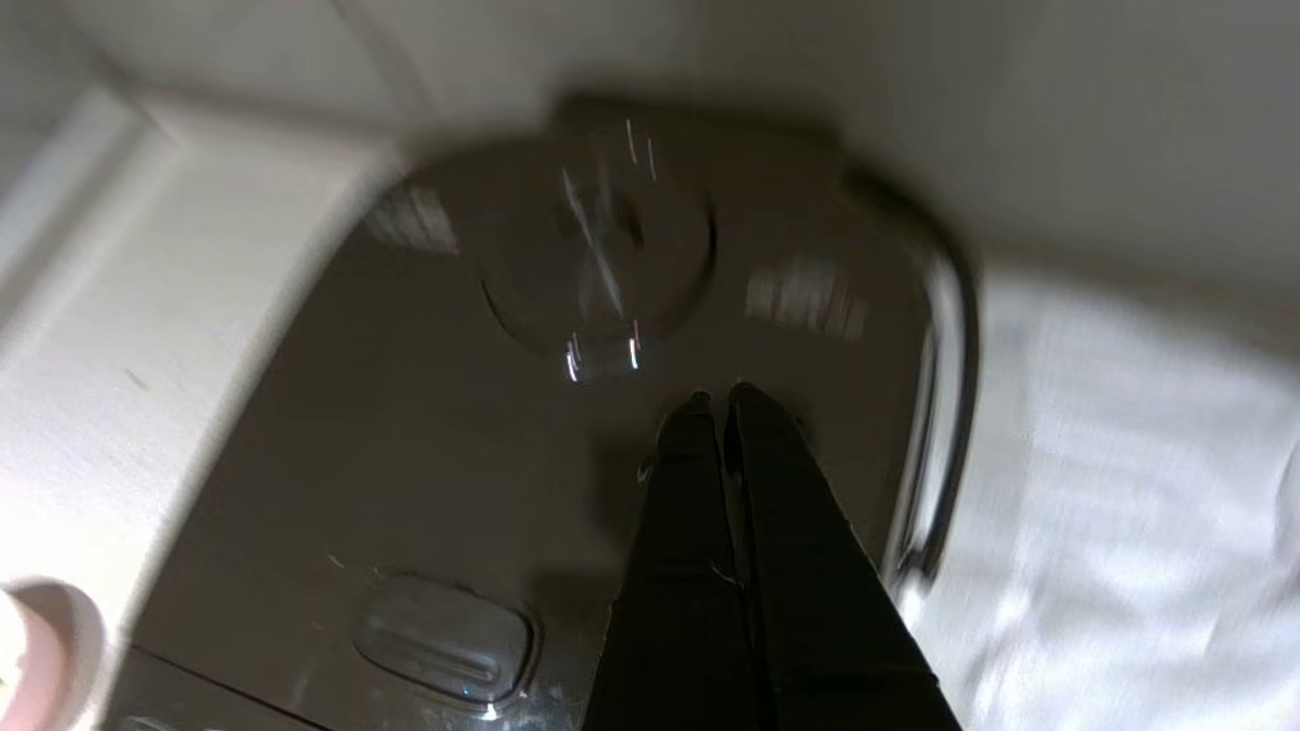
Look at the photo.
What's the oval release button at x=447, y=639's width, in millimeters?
31 mm
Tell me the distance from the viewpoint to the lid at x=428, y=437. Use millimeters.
273 mm
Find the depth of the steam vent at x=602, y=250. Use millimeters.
287 mm
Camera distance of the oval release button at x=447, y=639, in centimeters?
24.6 cm
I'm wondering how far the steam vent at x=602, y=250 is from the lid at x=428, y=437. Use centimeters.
9.0 cm
